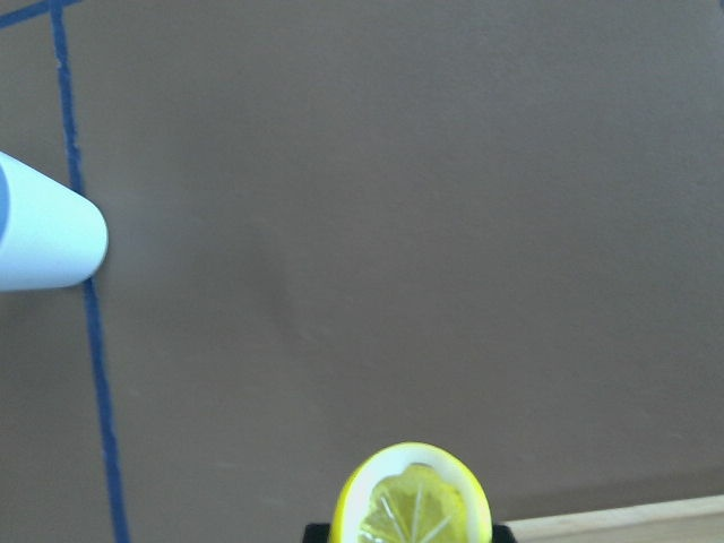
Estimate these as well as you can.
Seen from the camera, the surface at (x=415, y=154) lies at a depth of 299 millimeters.
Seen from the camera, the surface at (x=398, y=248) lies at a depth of 295 millimeters.
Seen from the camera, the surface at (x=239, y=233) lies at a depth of 313 millimeters.
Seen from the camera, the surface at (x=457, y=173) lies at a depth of 294 millimeters.
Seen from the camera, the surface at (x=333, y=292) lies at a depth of 299 millimeters.
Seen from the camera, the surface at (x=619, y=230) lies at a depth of 276 millimeters.
